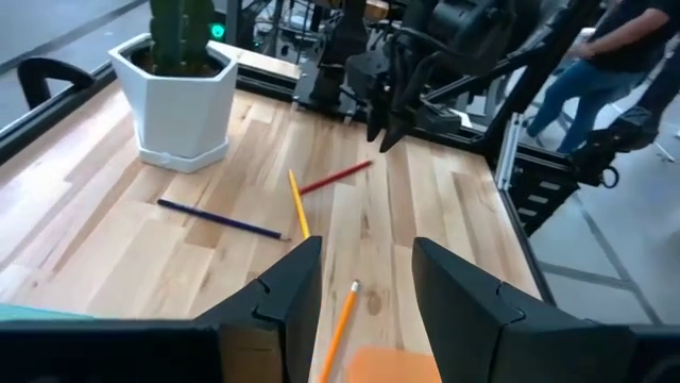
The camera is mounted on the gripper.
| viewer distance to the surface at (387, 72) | 17.5 in |
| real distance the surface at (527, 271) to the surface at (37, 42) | 118.4 in |
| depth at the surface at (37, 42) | 86.5 in |
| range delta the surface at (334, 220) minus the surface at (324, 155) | -4.2 in |
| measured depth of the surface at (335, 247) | 18.1 in |
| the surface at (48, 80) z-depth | 20.4 in |
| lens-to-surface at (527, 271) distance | 20.5 in |
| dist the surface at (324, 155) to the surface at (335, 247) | 7.8 in |
